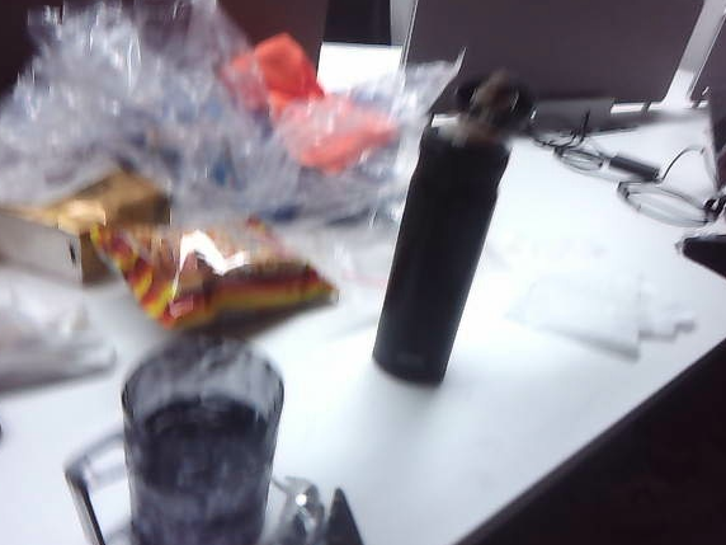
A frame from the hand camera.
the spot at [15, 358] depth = 39 cm
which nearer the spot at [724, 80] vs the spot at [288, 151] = the spot at [288, 151]
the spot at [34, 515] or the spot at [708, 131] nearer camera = the spot at [34, 515]
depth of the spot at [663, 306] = 65 cm
